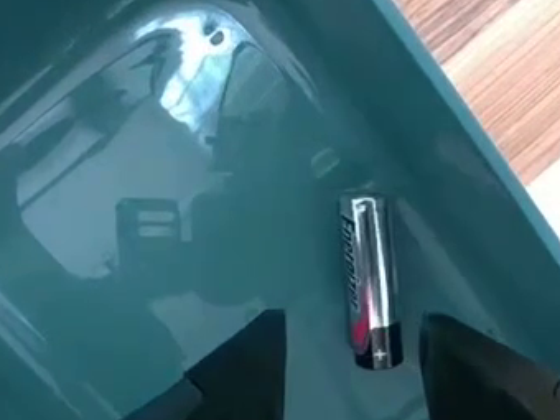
- Say someone nudges the black-and-copper battery located at (373, 308) straight away from the middle of the picture. Would it slide right or left?
- right
- Suppose two copies of the teal bin located at (79, 122) slid sideways at the same speed in opposite directions. Which way, left or right, is the one that exits the photo first going?
- left
